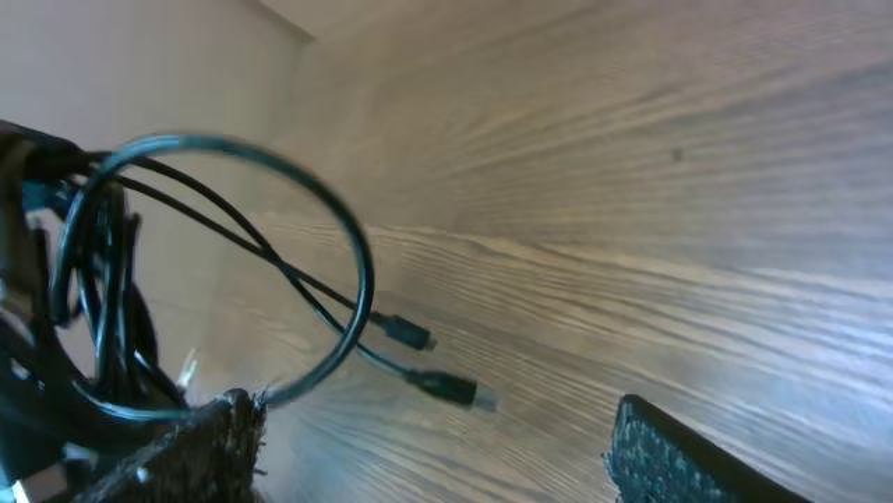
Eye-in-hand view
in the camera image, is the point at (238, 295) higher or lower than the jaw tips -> Higher.
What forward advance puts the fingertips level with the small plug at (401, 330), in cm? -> 29.9 centimetres.
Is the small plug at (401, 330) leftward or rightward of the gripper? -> Left.
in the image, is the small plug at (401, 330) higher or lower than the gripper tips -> Higher.
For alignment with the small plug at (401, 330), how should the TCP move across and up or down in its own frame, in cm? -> 4.3 centimetres to the left; 18.5 centimetres down.
